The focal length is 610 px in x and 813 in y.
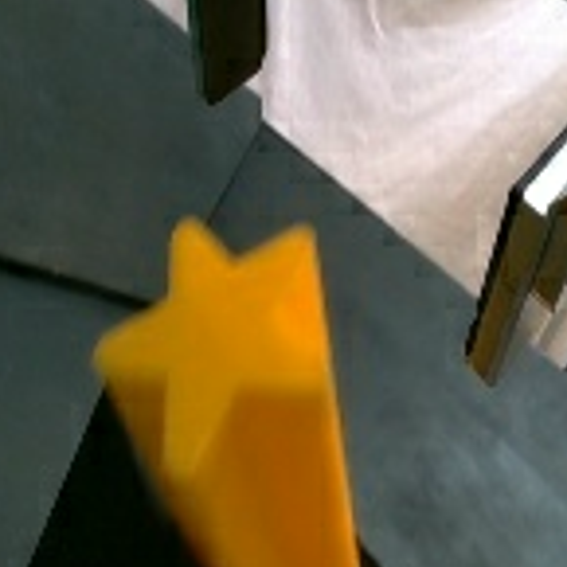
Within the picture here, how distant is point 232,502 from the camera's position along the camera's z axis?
0.137 m

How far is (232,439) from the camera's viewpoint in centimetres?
13.0

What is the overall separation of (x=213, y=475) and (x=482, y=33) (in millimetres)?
645

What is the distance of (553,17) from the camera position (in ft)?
2.034

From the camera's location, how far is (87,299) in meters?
0.449

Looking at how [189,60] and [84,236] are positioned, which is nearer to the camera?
[84,236]

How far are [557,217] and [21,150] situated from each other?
0.386 meters

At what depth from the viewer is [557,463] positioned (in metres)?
0.414

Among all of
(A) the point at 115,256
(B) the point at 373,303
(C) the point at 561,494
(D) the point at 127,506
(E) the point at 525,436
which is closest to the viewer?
(D) the point at 127,506

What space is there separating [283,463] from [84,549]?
0.093 meters

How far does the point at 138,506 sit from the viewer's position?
0.187 meters

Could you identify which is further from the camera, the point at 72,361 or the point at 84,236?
the point at 84,236

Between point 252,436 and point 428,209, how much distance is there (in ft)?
1.752

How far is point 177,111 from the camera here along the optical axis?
0.551m

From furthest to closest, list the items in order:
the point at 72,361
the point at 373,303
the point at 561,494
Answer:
the point at 373,303
the point at 561,494
the point at 72,361

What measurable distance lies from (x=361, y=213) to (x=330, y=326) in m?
0.114

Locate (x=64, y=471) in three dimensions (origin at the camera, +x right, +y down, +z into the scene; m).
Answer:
(-0.100, 0.065, 0.281)

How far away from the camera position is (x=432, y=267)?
20.87 inches

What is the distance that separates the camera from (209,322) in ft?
0.454

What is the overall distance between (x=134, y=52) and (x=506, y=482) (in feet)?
1.262

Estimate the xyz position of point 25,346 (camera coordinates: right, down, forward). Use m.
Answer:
(-0.144, 0.026, 0.346)

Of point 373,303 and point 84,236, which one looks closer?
point 84,236

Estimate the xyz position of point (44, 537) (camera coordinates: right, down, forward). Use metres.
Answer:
(-0.081, 0.065, 0.209)
